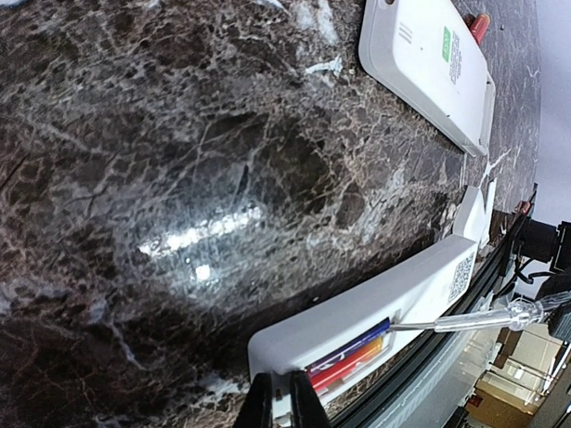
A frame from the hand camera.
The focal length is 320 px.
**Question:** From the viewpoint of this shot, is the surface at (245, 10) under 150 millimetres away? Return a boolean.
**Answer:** true

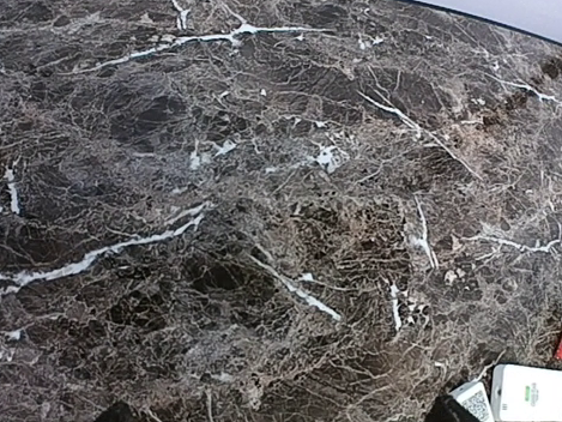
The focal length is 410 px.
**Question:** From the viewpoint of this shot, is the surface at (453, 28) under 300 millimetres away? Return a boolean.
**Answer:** false

